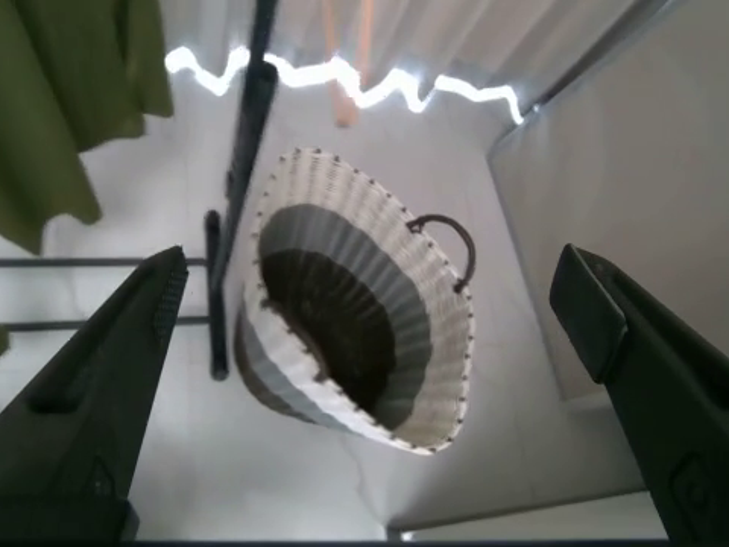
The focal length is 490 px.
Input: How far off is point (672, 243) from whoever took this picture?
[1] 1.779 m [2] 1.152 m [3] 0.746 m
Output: [2]
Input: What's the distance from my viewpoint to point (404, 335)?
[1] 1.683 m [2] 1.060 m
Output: [2]
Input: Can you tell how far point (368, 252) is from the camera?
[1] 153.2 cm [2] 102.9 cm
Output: [2]
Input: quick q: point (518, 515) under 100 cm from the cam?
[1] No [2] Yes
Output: [1]
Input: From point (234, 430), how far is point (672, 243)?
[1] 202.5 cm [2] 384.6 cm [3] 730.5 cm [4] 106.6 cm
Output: [4]
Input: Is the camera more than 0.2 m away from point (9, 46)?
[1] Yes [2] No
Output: [1]
